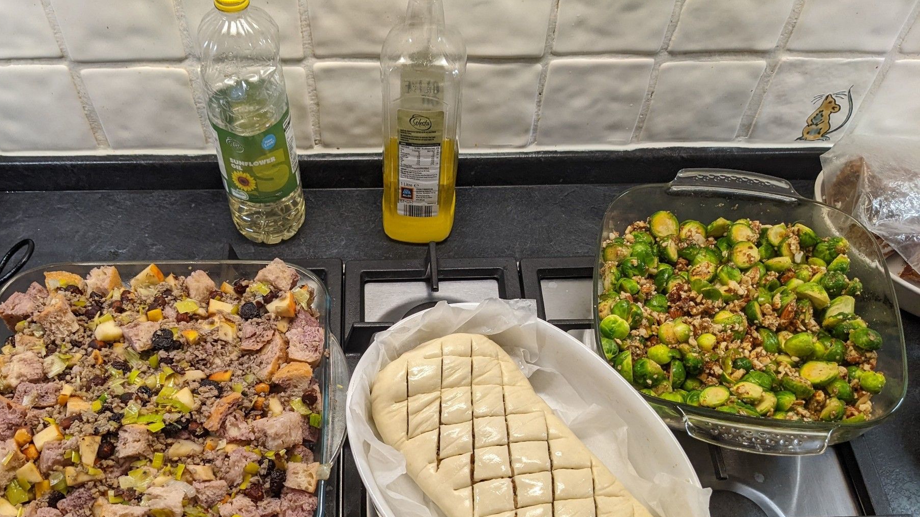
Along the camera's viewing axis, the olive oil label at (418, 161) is 0.780 meters out.
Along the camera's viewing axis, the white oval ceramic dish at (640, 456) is 0.697 meters out.
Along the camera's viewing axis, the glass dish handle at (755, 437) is 0.675 meters out.
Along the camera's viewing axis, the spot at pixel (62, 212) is 0.898 meters out.
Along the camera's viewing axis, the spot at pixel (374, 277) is 0.840 meters out.
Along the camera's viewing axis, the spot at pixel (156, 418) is 0.668 meters out.
